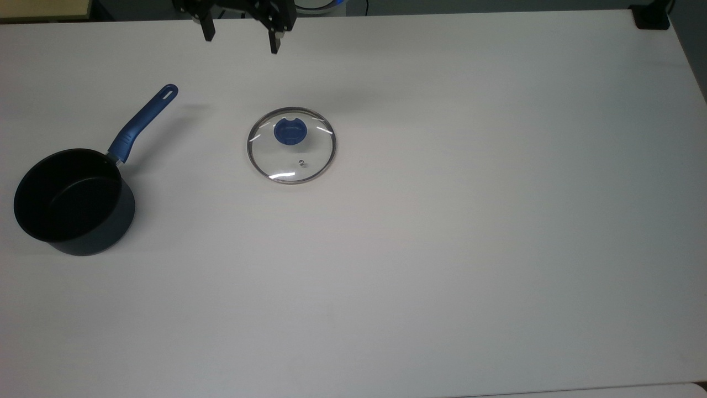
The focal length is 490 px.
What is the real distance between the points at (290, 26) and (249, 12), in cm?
5.1
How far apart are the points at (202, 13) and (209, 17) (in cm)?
2.6
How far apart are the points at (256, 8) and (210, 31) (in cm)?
9.8
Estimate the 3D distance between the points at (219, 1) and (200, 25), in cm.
6.0
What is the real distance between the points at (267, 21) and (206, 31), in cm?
9.5
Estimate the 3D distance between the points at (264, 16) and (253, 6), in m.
0.018
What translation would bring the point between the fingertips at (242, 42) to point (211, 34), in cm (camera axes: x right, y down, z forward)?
-4.2, -1.1, -0.1
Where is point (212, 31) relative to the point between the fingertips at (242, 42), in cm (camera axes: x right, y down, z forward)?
-4.1, -1.5, 0.0
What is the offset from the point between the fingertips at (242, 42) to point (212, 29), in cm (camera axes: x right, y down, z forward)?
-4.0, -1.7, -0.2
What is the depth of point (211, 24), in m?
0.664
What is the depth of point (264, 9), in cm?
61.1
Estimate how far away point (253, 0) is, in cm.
59.3
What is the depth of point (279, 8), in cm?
59.3
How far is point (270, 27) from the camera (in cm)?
62.2
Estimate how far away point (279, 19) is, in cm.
62.4
